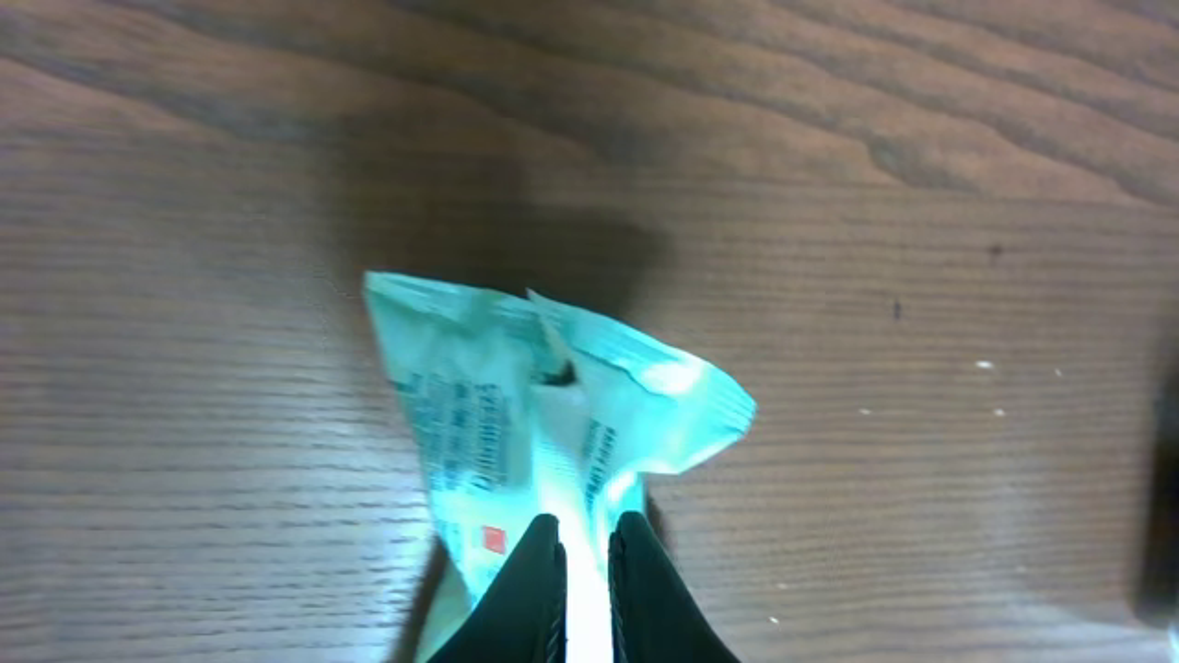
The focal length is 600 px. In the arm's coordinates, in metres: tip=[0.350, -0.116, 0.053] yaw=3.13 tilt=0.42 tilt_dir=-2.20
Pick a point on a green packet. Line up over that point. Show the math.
Green packet: at (559, 406)
Where the gripper would land: (528, 433)
Offset right in the image ≈ 0.001 m
Offset up in the image ≈ 0.015 m
Image right, in the arm's axes = (cos(yaw), sin(yaw)) = (cos(3.13), sin(3.13)) = (-1.000, 0.012)
Image up, in the arm's axes = (-sin(yaw), cos(yaw)) = (-0.012, -1.000)
Move = offset right · image right + offset up · image up = 0.001 · (-1.000, 0.012) + 0.015 · (-0.012, -1.000) = (-0.001, -0.015) m
Goal = tip + move = (0.350, -0.116) + (-0.001, -0.015) = (0.349, -0.131) m
Distance to move = √((-0.001)² + (-0.015)²) = 0.015 m
Lined up to begin with (within 0.02 m)? 0.015 < 0.02, so yes
